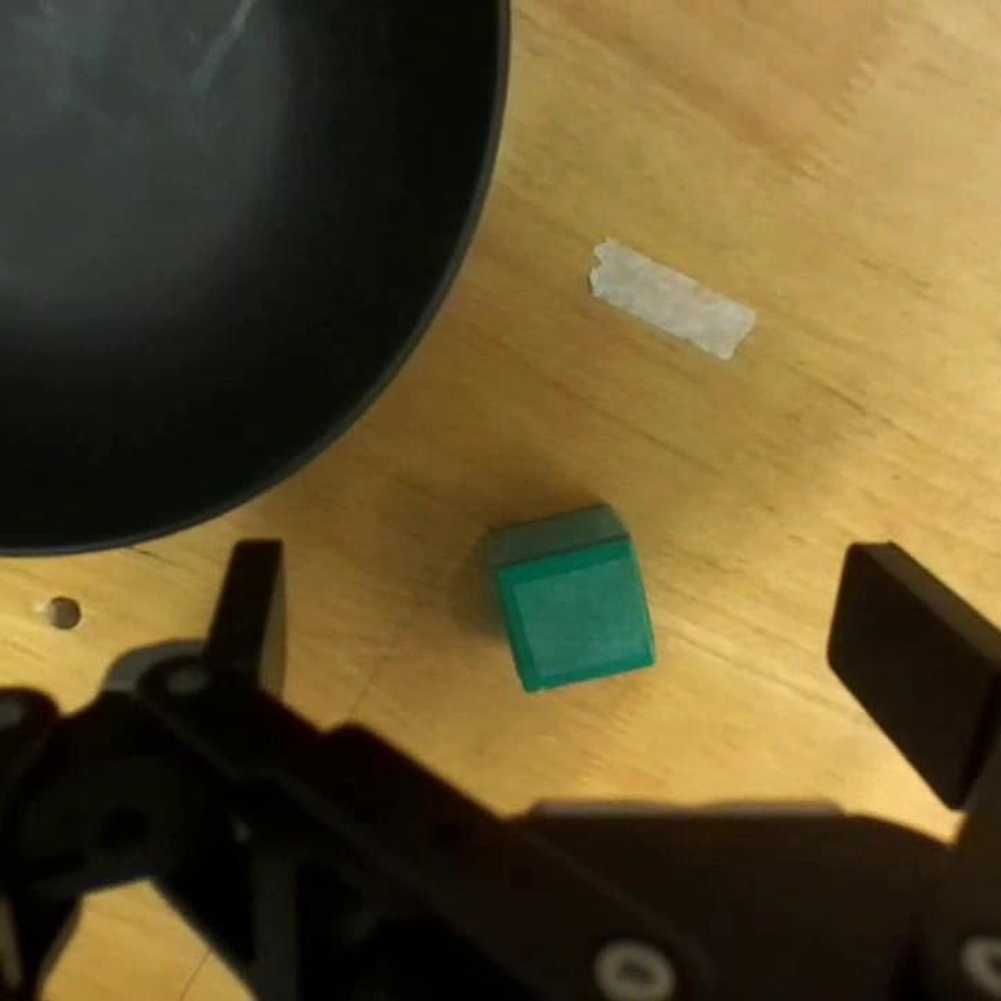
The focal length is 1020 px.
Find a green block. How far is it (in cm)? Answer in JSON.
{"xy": [579, 611], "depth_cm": 23.1}
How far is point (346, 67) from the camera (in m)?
0.21
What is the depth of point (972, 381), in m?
0.24
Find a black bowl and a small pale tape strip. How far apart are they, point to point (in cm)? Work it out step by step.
Black bowl: pixel (267, 403), depth ≈ 21.2 cm
Small pale tape strip: pixel (673, 299), depth ≈ 23.9 cm
Gap across the image ≈ 9.6 cm
Depth gap = 23.9 - 21.2 = 2.7 cm
Total distance = √(gap across the image² + depth gap²) = √(9.6² + 2.7²) = 10.0 cm
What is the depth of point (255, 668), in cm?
12.2
